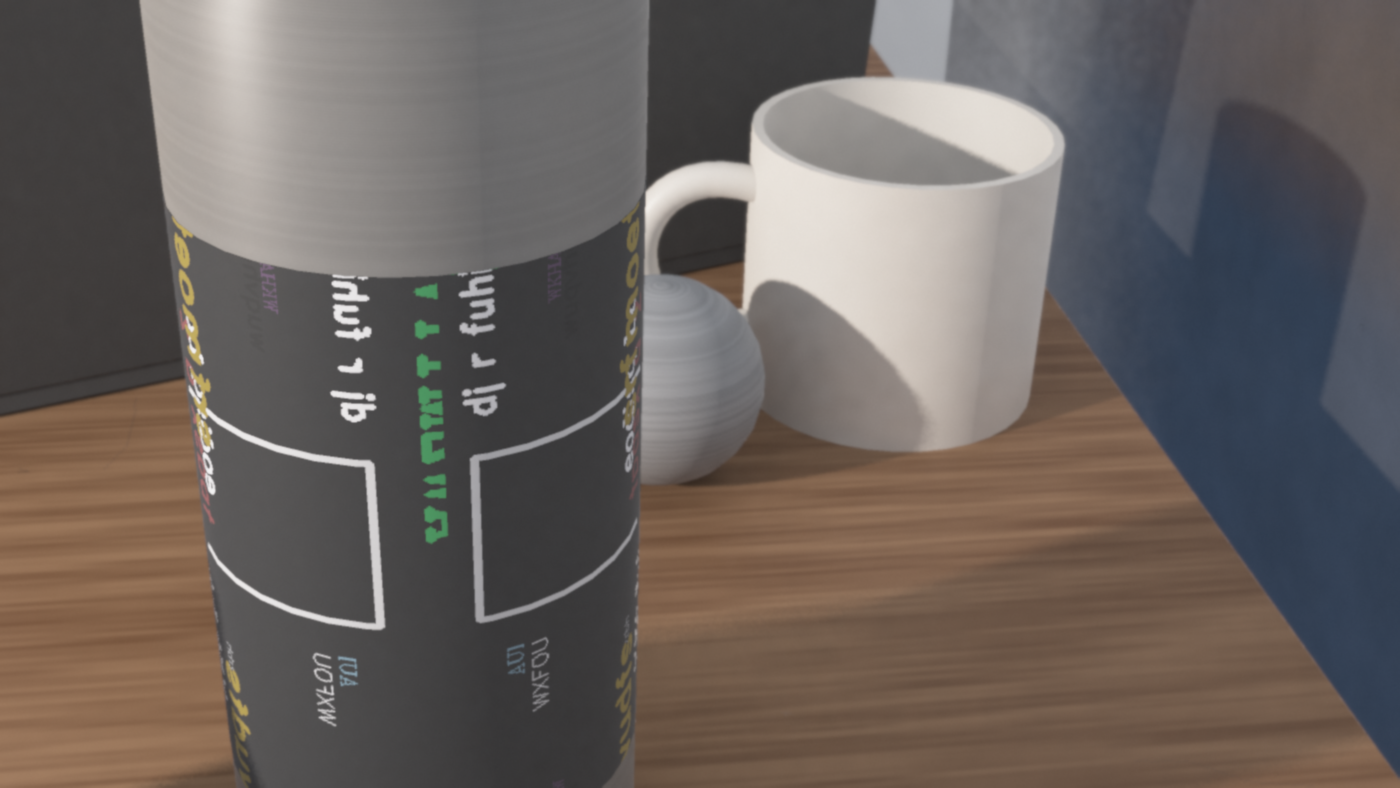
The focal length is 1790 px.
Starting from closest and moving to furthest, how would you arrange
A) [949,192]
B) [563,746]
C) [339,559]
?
[339,559] < [563,746] < [949,192]

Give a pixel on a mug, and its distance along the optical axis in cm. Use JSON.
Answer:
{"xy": [889, 264], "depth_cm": 48.1}

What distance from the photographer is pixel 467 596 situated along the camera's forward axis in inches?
11.17

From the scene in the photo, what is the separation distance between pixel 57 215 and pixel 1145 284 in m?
0.444

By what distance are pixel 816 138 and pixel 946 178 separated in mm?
43

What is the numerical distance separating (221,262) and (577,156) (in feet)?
0.178

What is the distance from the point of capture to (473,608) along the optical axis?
0.935 feet

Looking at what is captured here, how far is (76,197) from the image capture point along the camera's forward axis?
1.584 feet

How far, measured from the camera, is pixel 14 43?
452 millimetres

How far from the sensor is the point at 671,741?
0.397 meters

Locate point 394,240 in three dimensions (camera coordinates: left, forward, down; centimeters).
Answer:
(4.3, 25.2, -2.2)

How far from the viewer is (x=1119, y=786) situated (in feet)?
1.276

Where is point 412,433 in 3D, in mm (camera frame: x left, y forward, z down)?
(43, 267, 6)

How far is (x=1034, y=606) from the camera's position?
44.6 cm

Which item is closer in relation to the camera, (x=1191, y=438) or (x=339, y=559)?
(x=339, y=559)

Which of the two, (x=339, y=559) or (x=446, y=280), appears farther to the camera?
(x=339, y=559)

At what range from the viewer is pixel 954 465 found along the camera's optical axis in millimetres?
504

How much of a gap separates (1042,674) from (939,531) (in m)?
0.062
